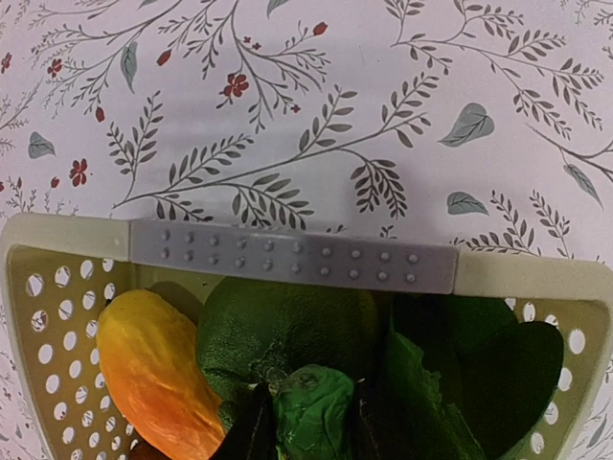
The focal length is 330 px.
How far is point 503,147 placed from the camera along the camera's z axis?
0.464 feet

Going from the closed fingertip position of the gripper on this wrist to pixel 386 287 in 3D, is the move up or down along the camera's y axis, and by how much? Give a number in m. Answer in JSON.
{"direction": "up", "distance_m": 0.039}

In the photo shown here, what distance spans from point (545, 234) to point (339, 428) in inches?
5.83

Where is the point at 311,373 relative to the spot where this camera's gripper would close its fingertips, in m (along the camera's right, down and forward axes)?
(0.000, -0.013, -0.010)

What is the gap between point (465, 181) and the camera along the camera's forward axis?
145 mm

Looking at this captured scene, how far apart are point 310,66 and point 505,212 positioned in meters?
0.121

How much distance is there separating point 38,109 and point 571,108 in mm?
332

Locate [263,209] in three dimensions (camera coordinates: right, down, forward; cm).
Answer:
(-2.1, -0.9, 15.3)

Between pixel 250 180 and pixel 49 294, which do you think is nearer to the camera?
pixel 49 294

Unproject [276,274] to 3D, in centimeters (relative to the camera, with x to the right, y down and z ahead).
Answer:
(-0.7, 1.0, 7.0)

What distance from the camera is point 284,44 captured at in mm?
144

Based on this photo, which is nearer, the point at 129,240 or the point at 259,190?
the point at 129,240

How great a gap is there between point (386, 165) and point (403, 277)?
9.0 centimetres

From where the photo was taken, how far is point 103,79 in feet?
0.500

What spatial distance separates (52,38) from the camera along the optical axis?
0.498 ft

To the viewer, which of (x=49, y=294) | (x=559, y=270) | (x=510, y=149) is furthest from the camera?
(x=510, y=149)

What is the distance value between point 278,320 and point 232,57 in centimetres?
12.8

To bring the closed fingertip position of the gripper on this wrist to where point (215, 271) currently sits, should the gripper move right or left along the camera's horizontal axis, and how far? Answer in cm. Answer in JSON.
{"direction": "left", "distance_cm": 2.2}

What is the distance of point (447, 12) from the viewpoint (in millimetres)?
136

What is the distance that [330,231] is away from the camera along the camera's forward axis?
0.152 m

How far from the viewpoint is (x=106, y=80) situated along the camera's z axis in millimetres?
152

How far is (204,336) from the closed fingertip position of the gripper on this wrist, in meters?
0.043

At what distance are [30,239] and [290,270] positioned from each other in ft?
0.273

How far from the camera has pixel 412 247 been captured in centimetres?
6.8

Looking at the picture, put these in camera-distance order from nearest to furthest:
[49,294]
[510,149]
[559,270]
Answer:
[559,270] → [49,294] → [510,149]

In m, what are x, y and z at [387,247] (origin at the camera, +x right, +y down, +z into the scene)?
(0.017, 0.004, 0.068)
